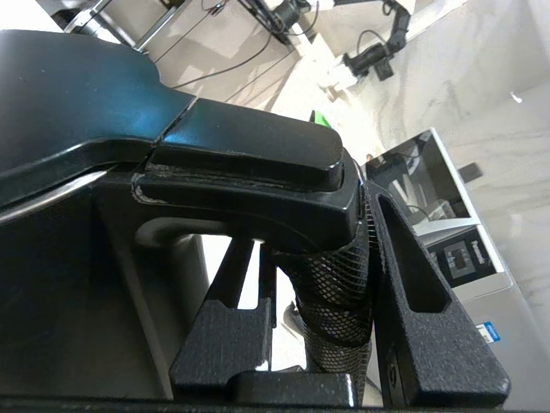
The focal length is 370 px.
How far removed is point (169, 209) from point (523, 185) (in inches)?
47.65

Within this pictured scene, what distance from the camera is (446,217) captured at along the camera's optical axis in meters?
0.571

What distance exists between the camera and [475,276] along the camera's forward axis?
0.464m

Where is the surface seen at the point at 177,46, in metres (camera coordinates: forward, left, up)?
(1.445, 0.373, 0.617)

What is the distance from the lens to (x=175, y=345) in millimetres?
113

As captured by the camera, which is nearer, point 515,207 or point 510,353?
point 510,353

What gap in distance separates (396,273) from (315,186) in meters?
0.029

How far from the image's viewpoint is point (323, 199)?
0.257 feet

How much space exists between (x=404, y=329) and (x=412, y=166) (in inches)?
29.25

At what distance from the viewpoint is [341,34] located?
188.4cm

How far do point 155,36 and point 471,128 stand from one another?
3.891 feet

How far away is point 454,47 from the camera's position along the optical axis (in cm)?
134.9

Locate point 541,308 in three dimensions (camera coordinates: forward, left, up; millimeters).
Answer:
(764, -578, -220)

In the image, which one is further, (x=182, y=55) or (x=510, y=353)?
(x=182, y=55)

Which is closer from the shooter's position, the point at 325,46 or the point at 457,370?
the point at 457,370

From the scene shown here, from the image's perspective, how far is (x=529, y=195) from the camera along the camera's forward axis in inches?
39.20

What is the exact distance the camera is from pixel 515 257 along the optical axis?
88.6cm

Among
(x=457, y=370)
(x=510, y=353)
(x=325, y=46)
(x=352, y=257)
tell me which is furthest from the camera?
(x=325, y=46)

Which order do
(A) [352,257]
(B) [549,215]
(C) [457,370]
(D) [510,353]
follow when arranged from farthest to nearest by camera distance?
(B) [549,215], (D) [510,353], (A) [352,257], (C) [457,370]

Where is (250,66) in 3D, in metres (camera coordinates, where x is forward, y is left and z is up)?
(1.441, 0.093, 0.540)

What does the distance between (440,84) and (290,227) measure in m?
1.578

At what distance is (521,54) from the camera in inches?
51.60

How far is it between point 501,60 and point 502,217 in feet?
2.301
